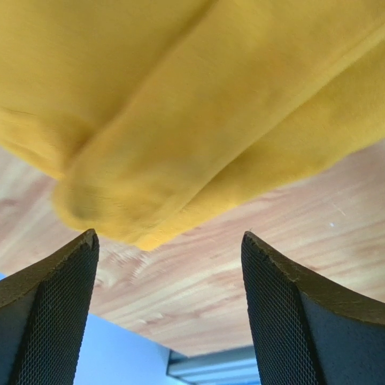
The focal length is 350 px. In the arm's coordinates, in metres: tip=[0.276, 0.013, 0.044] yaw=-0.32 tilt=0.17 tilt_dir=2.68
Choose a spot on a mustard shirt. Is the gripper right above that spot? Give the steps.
Mustard shirt: at (208, 103)
Where the gripper would land: (178, 194)
Gap right in the picture ≈ 0.010 m
Gap up in the picture ≈ 0.046 m
Picture right, in the arm's axes = (cos(yaw), sin(yaw)) = (cos(-0.32), sin(-0.32)) = (0.949, -0.315)
Picture up, in the arm's axes = (-sin(yaw), cos(yaw)) = (0.315, 0.949)
Move = gap right · picture right + gap up · picture up = 0.010 · (0.949, -0.315) + 0.046 · (0.315, 0.949) = (0.024, 0.041) m
New position = tip + move = (0.276, 0.013) + (0.024, 0.041) = (0.300, 0.054) m
Length of the move = √(0.024² + 0.041²) = 0.048 m
Lined up (within 0.02 m)? 0.048 ≥ 0.02, so no
